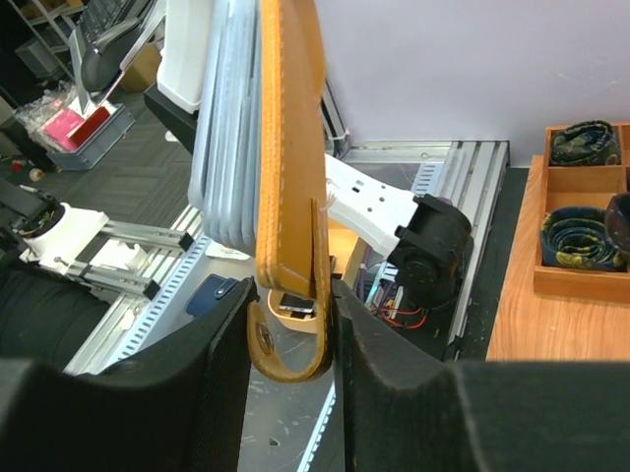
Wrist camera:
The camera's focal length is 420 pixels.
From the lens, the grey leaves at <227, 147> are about 13 centimetres away.
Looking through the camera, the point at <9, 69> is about 341 centimetres away.
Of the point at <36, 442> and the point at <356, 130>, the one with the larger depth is the point at <356, 130>.
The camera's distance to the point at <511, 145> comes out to 69 centimetres.
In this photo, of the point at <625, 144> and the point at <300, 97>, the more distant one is the point at <625, 144>.
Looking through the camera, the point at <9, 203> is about 83 centimetres away.
